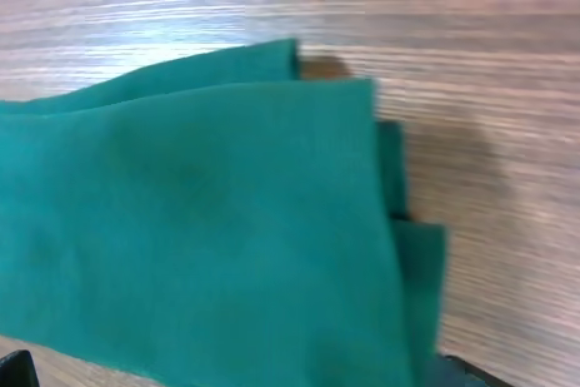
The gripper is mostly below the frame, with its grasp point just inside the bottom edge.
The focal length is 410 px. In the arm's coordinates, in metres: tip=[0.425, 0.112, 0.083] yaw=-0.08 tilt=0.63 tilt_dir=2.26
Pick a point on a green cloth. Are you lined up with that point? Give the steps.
Green cloth: at (146, 221)
Spot straight below the gripper: (321, 317)
Offset right in the picture ~ -0.081 m
Offset up in the picture ~ 0.037 m
Picture right, in the arm's axes = (cos(yaw), sin(yaw)) = (cos(-0.08), sin(-0.08)) = (0.997, -0.080)
Picture up, in the arm's axes = (-sin(yaw), cos(yaw)) = (0.080, 0.997)
Move = offset right * picture right + offset up * picture up = -0.081 * (0.997, -0.080) + 0.037 * (0.080, 0.997) = (-0.078, 0.043) m
New position = tip + move = (0.425, 0.112) + (-0.078, 0.043) = (0.347, 0.155) m
Length of the move = sqrt((-0.078)**2 + 0.043**2) = 0.089 m
Lined up (within 0.02 m)? 0.089 >= 0.02, so no
